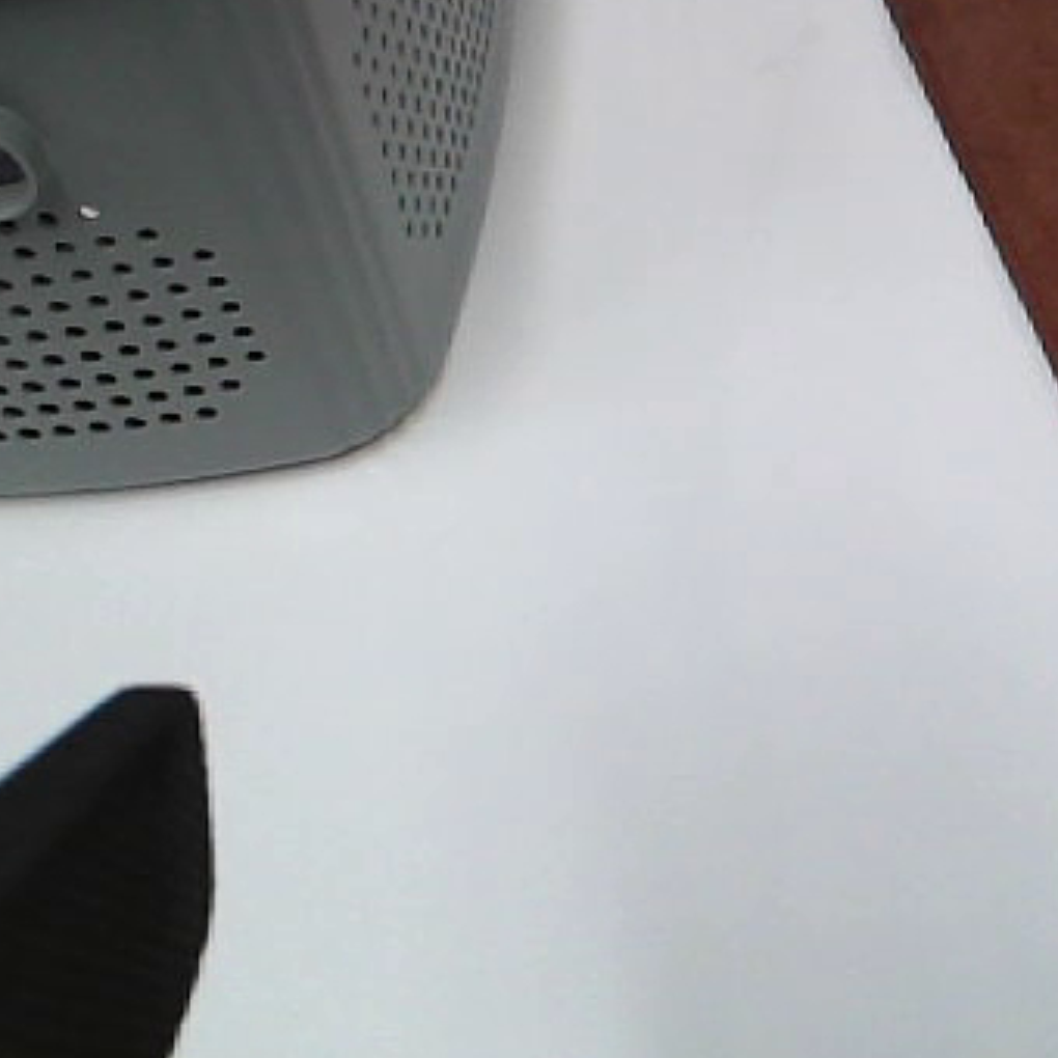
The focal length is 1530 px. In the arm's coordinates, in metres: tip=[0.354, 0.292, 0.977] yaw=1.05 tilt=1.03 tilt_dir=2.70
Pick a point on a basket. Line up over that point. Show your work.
Basket: pixel (119, 238)
Going straight down, the gripper lands: below the picture
Error right in the picture ≈ -0.122 m
Error up in the picture ≈ 0.176 m
Picture right, in the arm's axes = (cos(yaw), sin(yaw)) = (cos(1.05), sin(1.05)) = (0.498, 0.867)
Picture up, in the arm's axes = (-sin(yaw), cos(yaw)) = (-0.867, 0.498)
Move = error right × picture right + error up × picture up = -0.122 × (0.498, 0.867) + 0.176 × (-0.867, 0.498) = (-0.213, -0.018) m
Target = tip + move = (0.354, 0.292) + (-0.213, -0.018) = (0.141, 0.274) m
Distance to move = √((-0.213)² + (-0.018)²) = 0.214 m
Lined up before the move (within 0.02 m)? 0.214 ≥ 0.02, so no
